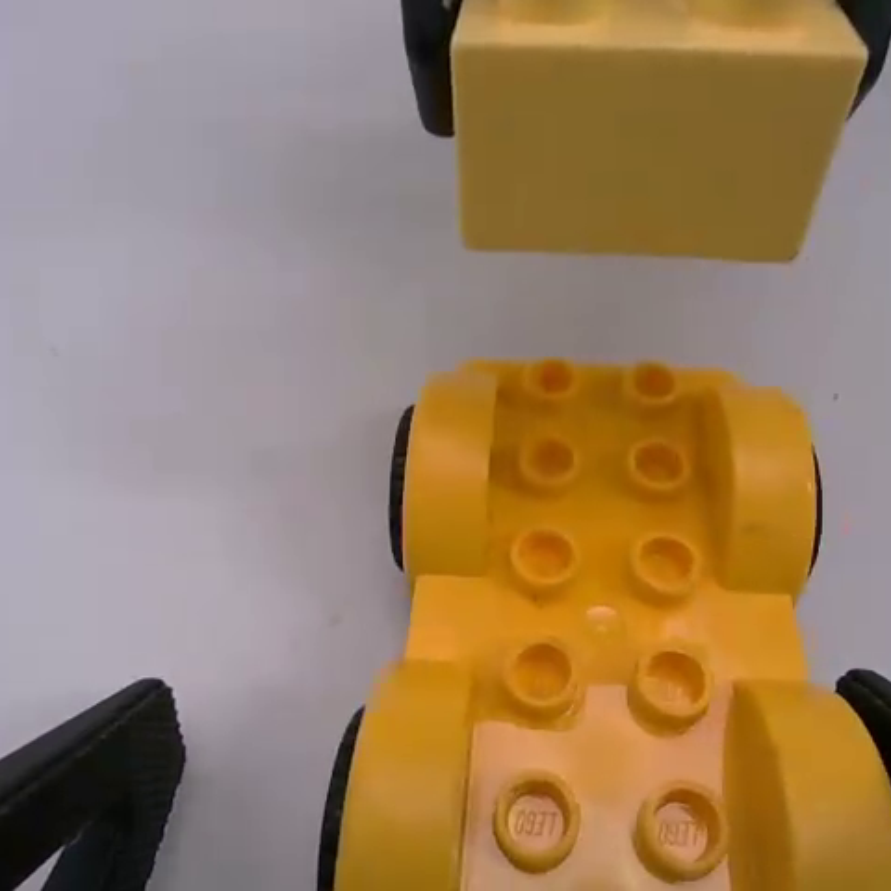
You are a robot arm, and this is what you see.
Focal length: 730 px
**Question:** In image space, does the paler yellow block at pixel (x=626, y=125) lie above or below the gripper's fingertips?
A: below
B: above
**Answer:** B

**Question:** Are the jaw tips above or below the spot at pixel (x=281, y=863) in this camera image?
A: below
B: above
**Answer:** B

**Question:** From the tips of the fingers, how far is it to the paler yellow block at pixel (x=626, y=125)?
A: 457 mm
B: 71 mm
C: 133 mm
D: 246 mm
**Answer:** B

